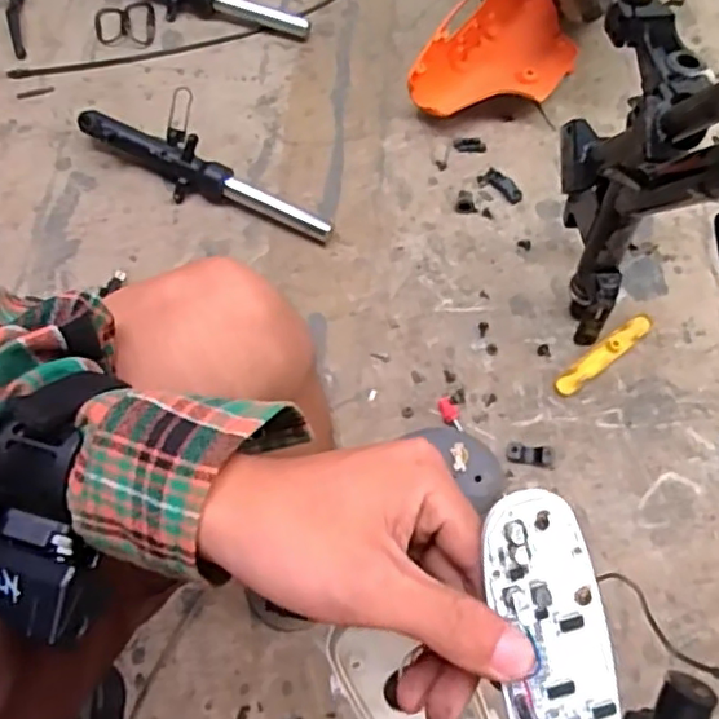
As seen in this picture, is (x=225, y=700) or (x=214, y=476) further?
(x=225, y=700)

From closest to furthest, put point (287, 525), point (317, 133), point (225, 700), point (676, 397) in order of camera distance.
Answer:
point (287, 525) < point (225, 700) < point (676, 397) < point (317, 133)

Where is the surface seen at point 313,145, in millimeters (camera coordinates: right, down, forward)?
(-61, -285, 948)

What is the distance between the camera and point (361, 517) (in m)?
0.26

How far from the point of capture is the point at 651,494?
0.81 meters

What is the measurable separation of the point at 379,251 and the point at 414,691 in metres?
0.66

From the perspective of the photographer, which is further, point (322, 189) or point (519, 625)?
point (322, 189)

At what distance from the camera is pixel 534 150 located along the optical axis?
963 mm

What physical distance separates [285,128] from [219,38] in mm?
169

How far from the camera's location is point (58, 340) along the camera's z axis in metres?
0.32

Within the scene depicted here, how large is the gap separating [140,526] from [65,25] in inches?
36.28

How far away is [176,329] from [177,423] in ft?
0.30

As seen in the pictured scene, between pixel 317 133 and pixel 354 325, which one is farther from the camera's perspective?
pixel 317 133

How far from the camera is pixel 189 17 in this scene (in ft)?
3.24

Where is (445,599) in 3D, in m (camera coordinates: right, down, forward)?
(0.029, 0.079, 0.256)

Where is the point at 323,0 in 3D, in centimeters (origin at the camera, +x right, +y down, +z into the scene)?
(-5.3, -52.8, 103.5)

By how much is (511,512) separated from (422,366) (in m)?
0.59

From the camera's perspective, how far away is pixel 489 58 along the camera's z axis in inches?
40.36

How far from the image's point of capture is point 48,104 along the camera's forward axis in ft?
3.06

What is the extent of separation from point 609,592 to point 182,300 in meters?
0.57

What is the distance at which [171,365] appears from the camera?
0.37m

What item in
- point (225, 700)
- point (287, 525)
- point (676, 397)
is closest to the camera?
point (287, 525)

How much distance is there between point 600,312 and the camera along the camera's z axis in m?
0.80
